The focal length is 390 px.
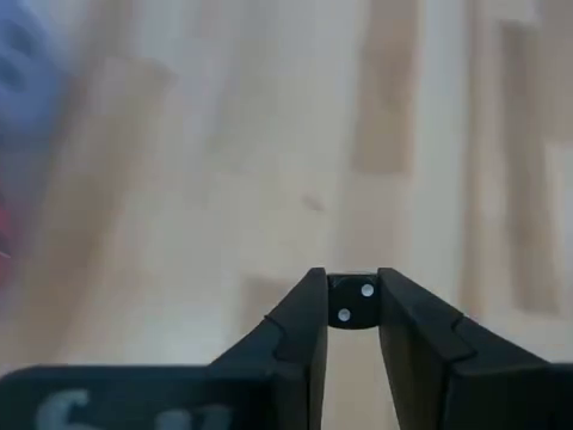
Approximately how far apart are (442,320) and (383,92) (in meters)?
0.22

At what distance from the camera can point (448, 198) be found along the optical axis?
22.7cm

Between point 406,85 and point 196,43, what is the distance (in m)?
0.16

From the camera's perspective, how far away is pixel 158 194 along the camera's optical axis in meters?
0.25

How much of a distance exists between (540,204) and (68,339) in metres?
0.28

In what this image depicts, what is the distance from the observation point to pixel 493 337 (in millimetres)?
63

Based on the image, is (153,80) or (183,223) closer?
(183,223)

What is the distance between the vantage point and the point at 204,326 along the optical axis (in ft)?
0.71

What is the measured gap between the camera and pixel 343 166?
0.24m

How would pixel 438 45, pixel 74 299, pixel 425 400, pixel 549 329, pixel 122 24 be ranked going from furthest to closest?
pixel 122 24 → pixel 438 45 → pixel 74 299 → pixel 549 329 → pixel 425 400

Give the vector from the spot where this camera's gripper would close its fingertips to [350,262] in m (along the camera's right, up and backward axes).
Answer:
(0.018, -0.007, -0.111)

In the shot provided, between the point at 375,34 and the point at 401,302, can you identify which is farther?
the point at 375,34

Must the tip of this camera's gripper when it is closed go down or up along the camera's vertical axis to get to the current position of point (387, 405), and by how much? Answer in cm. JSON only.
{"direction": "down", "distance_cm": 7.7}

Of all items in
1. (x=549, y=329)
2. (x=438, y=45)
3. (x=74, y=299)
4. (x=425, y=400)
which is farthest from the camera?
(x=438, y=45)

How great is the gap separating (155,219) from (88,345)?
0.08m

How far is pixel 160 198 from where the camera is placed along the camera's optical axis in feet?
0.81

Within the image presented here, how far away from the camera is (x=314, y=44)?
0.28 metres

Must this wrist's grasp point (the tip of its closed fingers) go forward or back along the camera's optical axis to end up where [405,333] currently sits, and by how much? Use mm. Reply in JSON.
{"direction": "back", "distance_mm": 34}

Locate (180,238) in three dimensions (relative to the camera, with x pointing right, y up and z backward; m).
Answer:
(-0.062, -0.014, -0.236)

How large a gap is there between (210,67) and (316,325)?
25.1 cm

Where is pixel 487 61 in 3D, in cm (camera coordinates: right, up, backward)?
(14.2, 10.8, -26.0)

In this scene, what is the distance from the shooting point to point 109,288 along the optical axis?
0.23 meters

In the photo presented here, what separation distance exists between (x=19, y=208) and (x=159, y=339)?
127 millimetres

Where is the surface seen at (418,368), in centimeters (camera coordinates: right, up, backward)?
(2.4, -2.8, -6.8)

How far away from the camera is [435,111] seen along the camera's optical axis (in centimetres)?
25.0

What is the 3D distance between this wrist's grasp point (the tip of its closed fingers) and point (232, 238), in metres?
0.13

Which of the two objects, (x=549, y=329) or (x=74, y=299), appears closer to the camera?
(x=549, y=329)
